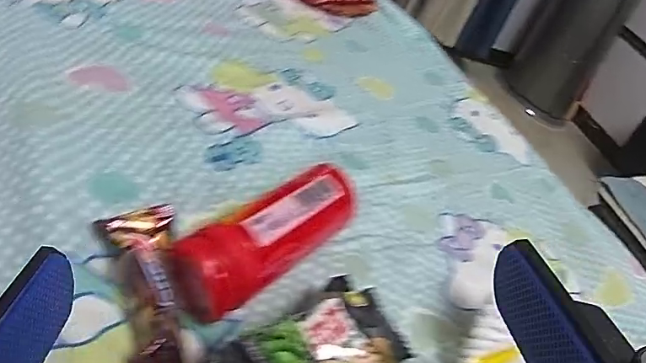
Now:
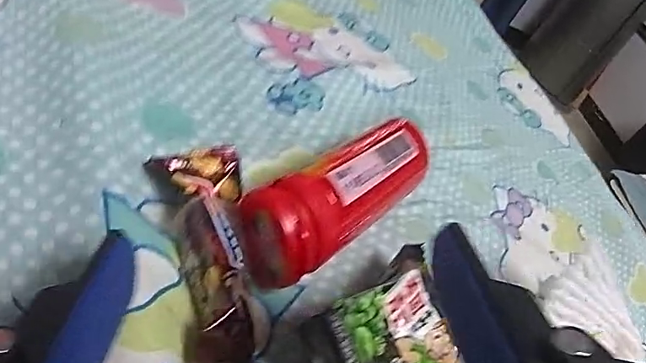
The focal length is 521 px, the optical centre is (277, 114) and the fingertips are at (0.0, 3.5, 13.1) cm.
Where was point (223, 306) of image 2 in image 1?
[154, 338]
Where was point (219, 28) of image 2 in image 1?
[163, 98]
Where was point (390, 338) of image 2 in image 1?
[313, 360]
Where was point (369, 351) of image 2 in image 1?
out of view
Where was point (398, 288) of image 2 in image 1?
[316, 316]
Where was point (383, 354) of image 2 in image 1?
out of view
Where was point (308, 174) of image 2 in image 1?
[226, 223]
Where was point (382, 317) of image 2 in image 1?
[302, 342]
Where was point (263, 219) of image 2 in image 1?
[189, 264]
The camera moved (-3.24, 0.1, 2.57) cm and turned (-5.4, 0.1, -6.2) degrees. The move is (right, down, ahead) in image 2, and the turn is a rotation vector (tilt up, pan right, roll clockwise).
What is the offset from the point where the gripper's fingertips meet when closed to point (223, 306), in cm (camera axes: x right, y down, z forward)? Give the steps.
Match in image 1: (154, 338)
Lens distortion: too large to triangulate
Depth ≈ 13.6 cm
Right of the camera ≈ -1.5 cm
Down from the camera ≈ 5.3 cm
Offset = (right, down, depth) − fingertips = (-1.5, 5.3, 13.6) − (0.0, 3.5, 13.1) = (-1.5, 1.8, 0.5) cm
Between the fingers? no
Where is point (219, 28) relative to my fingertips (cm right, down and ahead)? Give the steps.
Match in image 1: (163, 98)
Lens distortion: small
Corrected for the turn = (163, 98) rotated by (5.4, -0.1, 6.2) degrees = (166, 36)
Disparity in x = 166 − 219 = -53 px
Pixels from centre = 166 − 277 = -111 px
Depth = (focal length × move right − pixels from centre × move ahead) / disparity = (521 × (-3.24) − (-111) × 2.57) / (-53) = (-1688.04 − (-285.27)) / (-53) = -1402.77 / (-53) = 26.5 cm
Right of the camera = (x − centre x) × depth / focal length = (219 − 277) × 26.5 / 521 = -3.0 cm
Down from the camera = (y − centre y) × depth / focal length = (28 − 114) × 26.5 / 521 = -4.4 cm
Offset = (right, down, depth) − fingertips = (-3.0, -4.4, 26.5) − (0.0, 3.5, 13.1) = (-3.0, -7.9, 13.4) cm
Between the fingers? no
